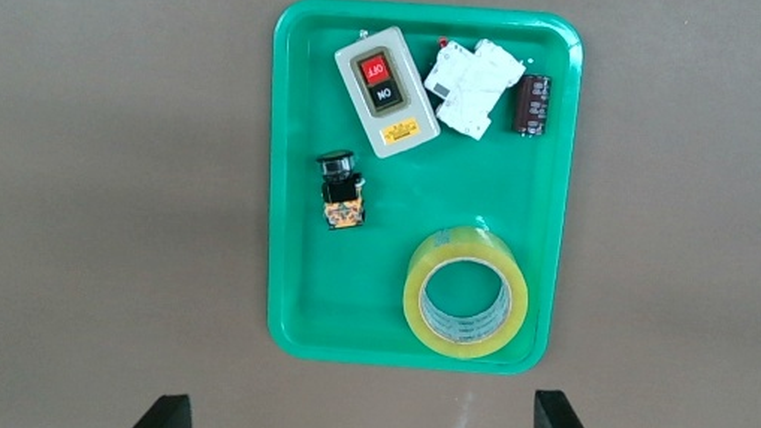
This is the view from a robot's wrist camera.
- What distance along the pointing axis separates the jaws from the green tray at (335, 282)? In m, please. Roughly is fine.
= 0.40
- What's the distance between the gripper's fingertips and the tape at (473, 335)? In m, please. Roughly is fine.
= 0.38
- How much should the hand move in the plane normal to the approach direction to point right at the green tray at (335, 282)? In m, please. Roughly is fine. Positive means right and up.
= -0.06, -0.07
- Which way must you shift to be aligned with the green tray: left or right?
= left
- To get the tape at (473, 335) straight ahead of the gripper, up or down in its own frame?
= down
